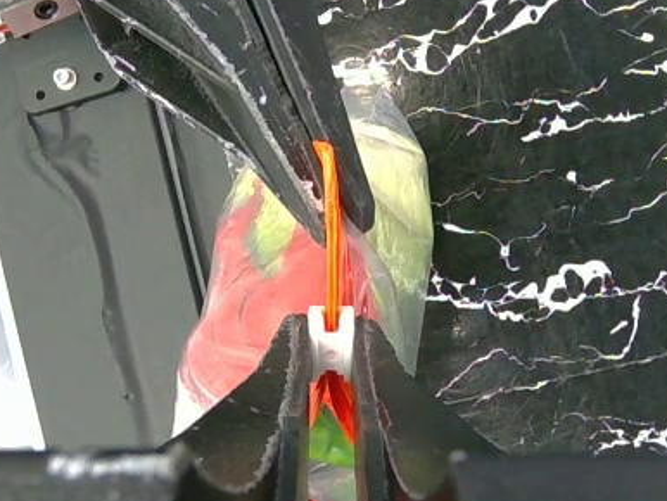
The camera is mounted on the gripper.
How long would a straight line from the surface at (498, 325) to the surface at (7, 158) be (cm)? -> About 32.5 cm
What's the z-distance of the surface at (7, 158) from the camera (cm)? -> About 43.3 cm
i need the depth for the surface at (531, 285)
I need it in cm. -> About 39.4 cm
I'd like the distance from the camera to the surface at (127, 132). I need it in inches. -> About 16.7 in
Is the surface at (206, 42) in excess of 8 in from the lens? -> No
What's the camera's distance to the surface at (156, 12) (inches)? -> About 5.7 in
